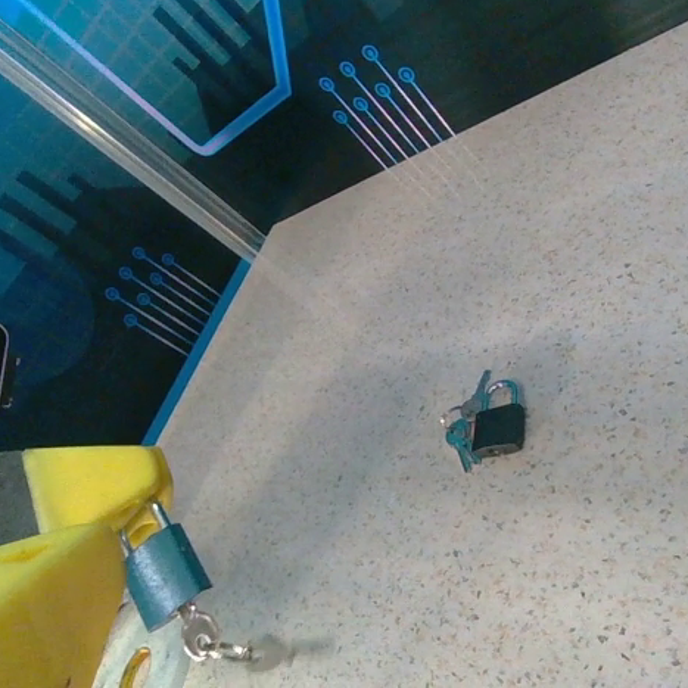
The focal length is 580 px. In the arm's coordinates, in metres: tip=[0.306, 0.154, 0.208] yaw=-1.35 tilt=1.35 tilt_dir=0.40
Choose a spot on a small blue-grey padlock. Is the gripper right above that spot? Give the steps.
Small blue-grey padlock: at (164, 572)
Where the gripper would land: right of the picture
Gap right in the picture ≈ -0.116 m
Gap up in the picture ≈ 0.039 m
Picture right, in the arm's axes = (cos(yaw), sin(yaw)) = (cos(-1.35), sin(-1.35)) = (0.219, -0.976)
Picture up, in the arm's axes = (-sin(yaw), cos(yaw)) = (0.976, 0.219)
Move = gap right × picture right + gap up × picture up = -0.116 × (0.219, -0.976) + 0.039 × (0.976, 0.219) = (0.013, 0.122) m
Goal = tip + move = (0.306, 0.154) + (0.013, 0.122) = (0.319, 0.276) m
Distance to move = √(0.013² + 0.122²) = 0.123 m
Lined up (within 0.02 m)? 0.123 ≥ 0.02, so no
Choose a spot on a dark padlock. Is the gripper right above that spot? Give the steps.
Dark padlock: at (500, 425)
Where the gripper would land: right of the picture
Gap right in the picture ≈ -0.074 m
Gap up in the picture ≈ 0.177 m
Picture right, in the arm's axes = (cos(yaw), sin(yaw)) = (cos(-1.35), sin(-1.35)) = (0.219, -0.976)
Picture up, in the arm's axes = (-sin(yaw), cos(yaw)) = (0.976, 0.219)
Move = gap right × picture right + gap up × picture up = -0.074 × (0.219, -0.976) + 0.177 × (0.976, 0.219) = (0.157, 0.111) m
Goal = tip + move = (0.306, 0.154) + (0.157, 0.111) = (0.463, 0.265) m
Distance to move = √(0.157² + 0.111²) = 0.192 m
Lined up (within 0.02 m)? 0.192 ≥ 0.02, so no
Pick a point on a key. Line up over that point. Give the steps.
Key: at (204, 638)
Where the gripper would land: right of the picture
Gap right in the picture ≈ -0.117 m
Gap up in the picture ≈ 0.024 m
Picture right, in the arm's axes = (cos(yaw), sin(yaw)) = (cos(-1.35), sin(-1.35)) = (0.219, -0.976)
Picture up, in the arm's axes = (-sin(yaw), cos(yaw)) = (0.976, 0.219)
Move = gap right × picture right + gap up × picture up = -0.117 × (0.219, -0.976) + 0.024 × (0.976, 0.219) = (-0.002, 0.119) m
Goal = tip + move = (0.306, 0.154) + (-0.002, 0.119) = (0.304, 0.273) m
Distance to move = √((-0.002)² + 0.119²) = 0.119 m
Lined up before the move (within 0.02 m)? 0.119 ≥ 0.02, so no
